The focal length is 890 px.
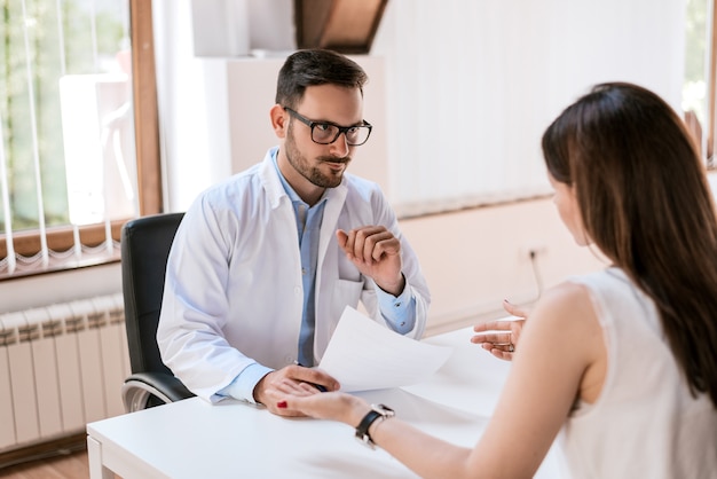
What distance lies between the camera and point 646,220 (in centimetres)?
112

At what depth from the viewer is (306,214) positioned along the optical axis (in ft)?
7.09

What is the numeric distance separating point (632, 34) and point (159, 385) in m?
3.61

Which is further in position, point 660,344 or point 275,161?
point 275,161

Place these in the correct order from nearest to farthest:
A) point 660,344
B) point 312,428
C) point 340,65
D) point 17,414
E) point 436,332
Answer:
point 660,344, point 312,428, point 340,65, point 17,414, point 436,332

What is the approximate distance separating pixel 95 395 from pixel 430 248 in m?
1.64

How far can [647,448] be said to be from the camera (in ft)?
3.73

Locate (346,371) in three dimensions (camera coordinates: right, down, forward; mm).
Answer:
(-22, 245, 1651)

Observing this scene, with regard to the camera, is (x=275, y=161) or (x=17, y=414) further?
(x=17, y=414)

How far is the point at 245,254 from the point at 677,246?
115cm

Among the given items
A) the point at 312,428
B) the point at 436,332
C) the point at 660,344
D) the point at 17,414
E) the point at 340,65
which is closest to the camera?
the point at 660,344

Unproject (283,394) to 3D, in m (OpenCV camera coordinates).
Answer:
(-0.13, 0.28, 1.59)

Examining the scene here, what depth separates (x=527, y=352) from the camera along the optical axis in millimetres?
1129

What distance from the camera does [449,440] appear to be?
59.8 inches

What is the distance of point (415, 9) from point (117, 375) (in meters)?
1.98

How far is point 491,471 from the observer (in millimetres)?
1170

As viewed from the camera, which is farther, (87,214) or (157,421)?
(87,214)

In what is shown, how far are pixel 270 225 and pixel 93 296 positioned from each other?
1.44m

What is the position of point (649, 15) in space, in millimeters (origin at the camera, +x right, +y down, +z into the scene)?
(1552, -1192, 4742)

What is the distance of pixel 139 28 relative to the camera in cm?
331

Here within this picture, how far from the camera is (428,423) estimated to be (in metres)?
1.60

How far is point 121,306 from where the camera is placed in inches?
126

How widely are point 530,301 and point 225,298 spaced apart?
9.41ft
